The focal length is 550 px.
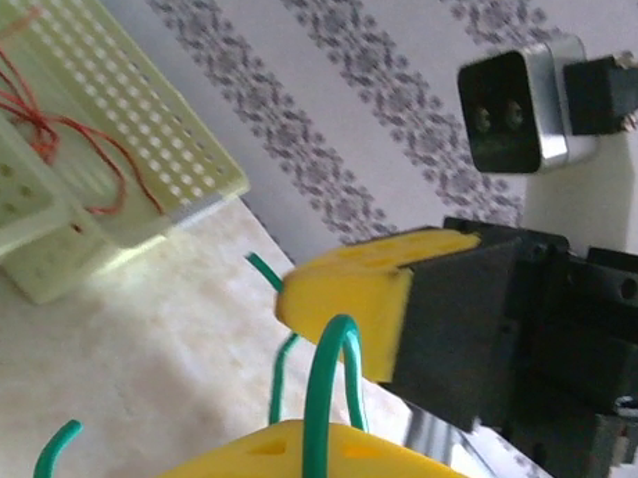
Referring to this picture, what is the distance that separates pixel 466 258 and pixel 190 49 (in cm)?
62.8

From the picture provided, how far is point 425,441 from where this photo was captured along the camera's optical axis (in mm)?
609

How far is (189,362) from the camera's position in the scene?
16.12 inches

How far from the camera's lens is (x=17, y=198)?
290mm

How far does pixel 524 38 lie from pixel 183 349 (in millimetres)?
468

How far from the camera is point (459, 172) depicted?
2.069ft

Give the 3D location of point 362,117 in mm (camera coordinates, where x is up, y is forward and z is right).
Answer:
(144, 650, 51)

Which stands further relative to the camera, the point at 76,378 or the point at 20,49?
the point at 20,49

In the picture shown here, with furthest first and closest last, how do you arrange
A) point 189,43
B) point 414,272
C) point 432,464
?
point 189,43
point 414,272
point 432,464

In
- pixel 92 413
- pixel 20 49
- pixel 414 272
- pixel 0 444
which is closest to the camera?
pixel 414 272

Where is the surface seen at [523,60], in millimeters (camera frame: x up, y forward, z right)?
(54, 167, 62)

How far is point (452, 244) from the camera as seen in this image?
0.166 metres

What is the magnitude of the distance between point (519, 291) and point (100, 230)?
0.223 meters

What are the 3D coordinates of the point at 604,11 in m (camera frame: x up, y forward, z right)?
(0.229, 0.555, 0.287)

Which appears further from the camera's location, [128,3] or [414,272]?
[128,3]

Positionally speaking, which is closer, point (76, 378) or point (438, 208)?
point (76, 378)

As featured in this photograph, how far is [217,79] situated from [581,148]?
0.589 meters

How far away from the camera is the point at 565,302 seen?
0.169m

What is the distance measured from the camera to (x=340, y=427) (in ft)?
0.285

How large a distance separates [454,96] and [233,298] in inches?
13.13

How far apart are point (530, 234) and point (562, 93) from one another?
44mm

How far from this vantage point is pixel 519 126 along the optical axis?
0.176m

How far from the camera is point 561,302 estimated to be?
16.9cm
